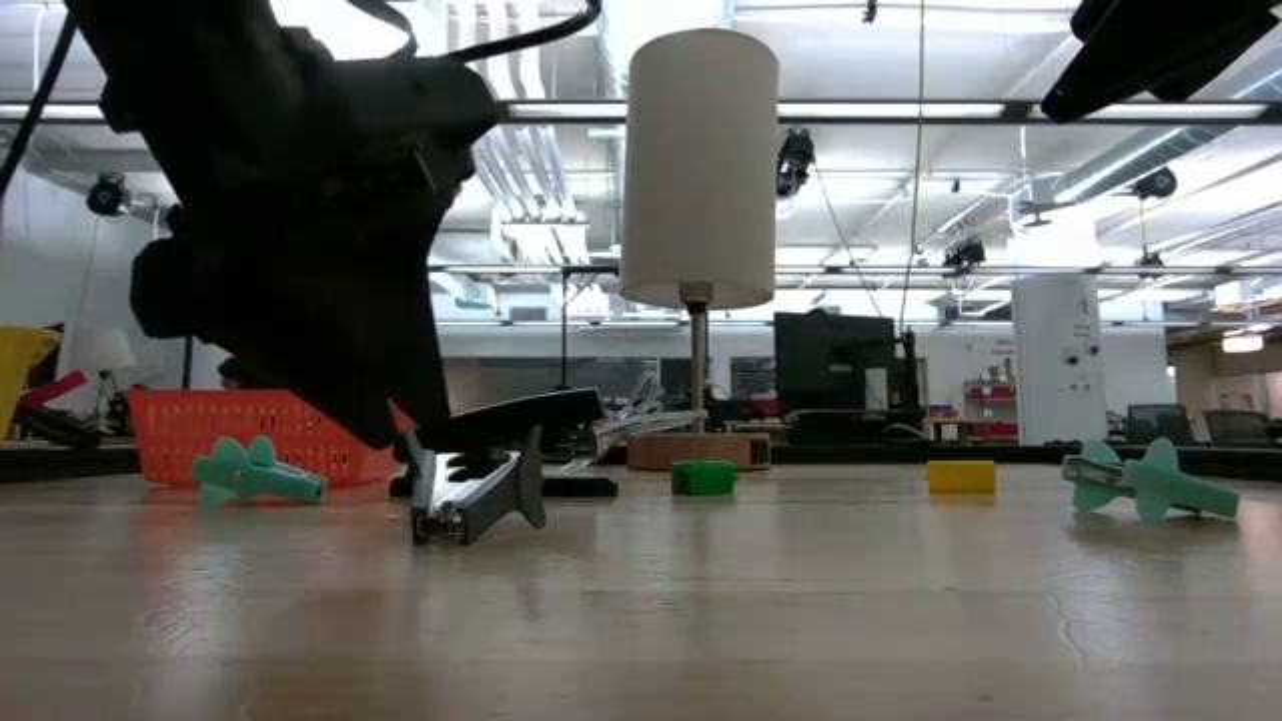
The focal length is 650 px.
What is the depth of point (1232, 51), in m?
0.233
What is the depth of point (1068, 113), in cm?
22.7
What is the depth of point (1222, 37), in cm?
22.1
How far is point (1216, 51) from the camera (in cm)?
22.3
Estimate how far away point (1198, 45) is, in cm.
22.2
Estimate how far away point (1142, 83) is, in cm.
22.3
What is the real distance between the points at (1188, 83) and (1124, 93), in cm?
8.3
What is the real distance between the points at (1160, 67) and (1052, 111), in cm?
3.6
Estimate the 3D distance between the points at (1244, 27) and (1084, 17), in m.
0.081
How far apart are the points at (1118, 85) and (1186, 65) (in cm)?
2.4
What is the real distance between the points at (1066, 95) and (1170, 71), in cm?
3.3
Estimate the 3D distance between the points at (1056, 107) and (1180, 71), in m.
0.045
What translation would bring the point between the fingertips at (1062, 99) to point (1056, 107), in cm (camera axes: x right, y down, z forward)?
0.2, 0.0, 0.6
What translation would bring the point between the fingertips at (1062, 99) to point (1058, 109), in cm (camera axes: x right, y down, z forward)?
0.3, 0.1, 0.6
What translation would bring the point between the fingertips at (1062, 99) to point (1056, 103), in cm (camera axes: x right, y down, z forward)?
0.2, -0.1, 0.6
